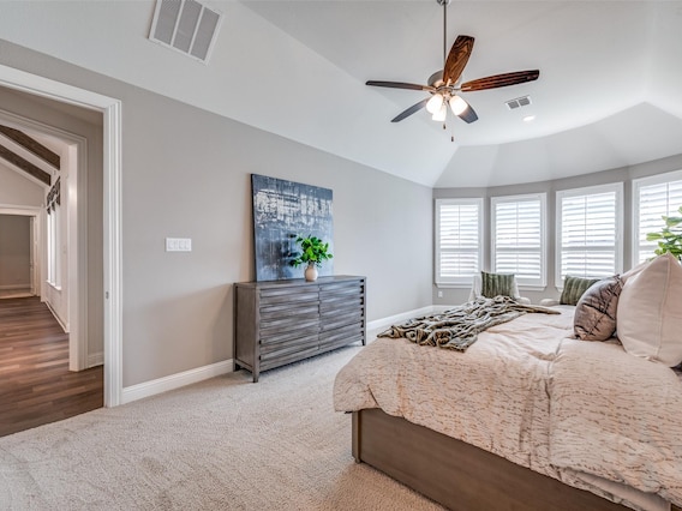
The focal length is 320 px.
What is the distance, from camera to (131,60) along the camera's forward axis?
8.48ft

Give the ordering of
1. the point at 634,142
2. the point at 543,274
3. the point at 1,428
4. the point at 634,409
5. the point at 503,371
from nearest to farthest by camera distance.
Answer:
the point at 634,409
the point at 503,371
the point at 1,428
the point at 634,142
the point at 543,274

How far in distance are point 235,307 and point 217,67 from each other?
2.27 metres

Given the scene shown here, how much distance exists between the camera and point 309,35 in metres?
2.85

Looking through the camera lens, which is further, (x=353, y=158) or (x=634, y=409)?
(x=353, y=158)

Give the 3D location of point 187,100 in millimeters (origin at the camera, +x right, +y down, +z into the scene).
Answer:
(-1401, -1433, 2998)

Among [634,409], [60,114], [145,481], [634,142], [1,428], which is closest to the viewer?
[634,409]

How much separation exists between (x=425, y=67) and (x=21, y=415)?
15.0ft

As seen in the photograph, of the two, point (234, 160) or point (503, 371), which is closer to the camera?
point (503, 371)

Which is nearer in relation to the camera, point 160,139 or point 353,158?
point 160,139

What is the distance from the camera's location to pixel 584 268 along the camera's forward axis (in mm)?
5210

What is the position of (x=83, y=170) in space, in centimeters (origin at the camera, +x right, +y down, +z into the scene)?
(-274, -90, 353)

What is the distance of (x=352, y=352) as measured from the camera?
398 cm

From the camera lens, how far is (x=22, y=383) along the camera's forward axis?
310cm

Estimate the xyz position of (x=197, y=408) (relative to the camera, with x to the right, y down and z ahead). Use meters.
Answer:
(-1.13, 1.21, 2.58)

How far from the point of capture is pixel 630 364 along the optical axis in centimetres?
122

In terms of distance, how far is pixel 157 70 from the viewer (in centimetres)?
272

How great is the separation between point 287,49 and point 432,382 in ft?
10.1

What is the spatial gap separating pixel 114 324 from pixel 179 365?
2.22 ft

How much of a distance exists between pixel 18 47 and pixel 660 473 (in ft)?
13.1

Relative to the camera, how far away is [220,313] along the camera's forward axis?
3.28 m

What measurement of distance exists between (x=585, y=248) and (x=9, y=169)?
38.8 ft

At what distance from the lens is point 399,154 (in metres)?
5.04
